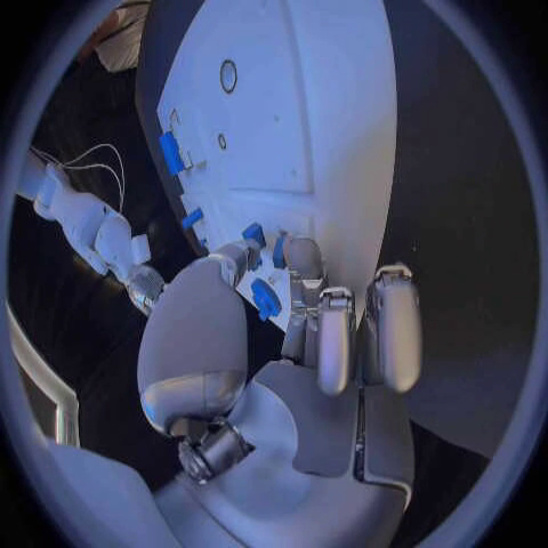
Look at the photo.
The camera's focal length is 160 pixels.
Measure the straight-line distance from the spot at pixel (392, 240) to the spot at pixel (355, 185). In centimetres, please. 3.6 centimetres
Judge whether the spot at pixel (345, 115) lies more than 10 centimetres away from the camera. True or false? false
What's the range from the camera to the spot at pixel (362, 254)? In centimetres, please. 10.0 centimetres
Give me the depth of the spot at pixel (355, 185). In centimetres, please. 8.0 centimetres
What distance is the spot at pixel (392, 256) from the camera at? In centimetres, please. 8.5 centimetres
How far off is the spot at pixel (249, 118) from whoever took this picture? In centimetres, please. 9.1 centimetres
